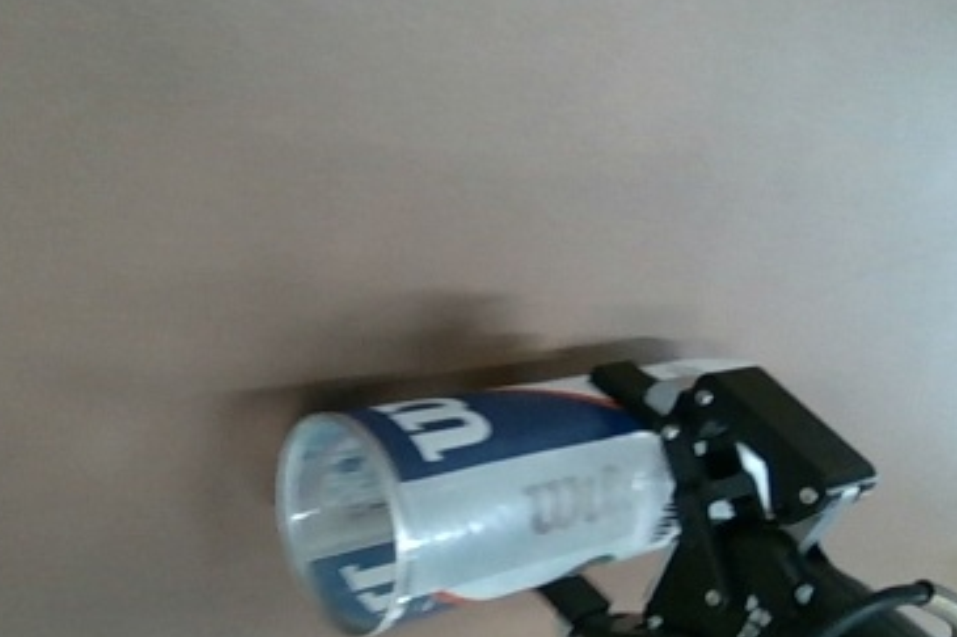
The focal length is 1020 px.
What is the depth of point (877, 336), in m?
0.557
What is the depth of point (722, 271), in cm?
44.6
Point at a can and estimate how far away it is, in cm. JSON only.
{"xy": [418, 504], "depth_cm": 29.4}
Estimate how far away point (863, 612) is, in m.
0.317
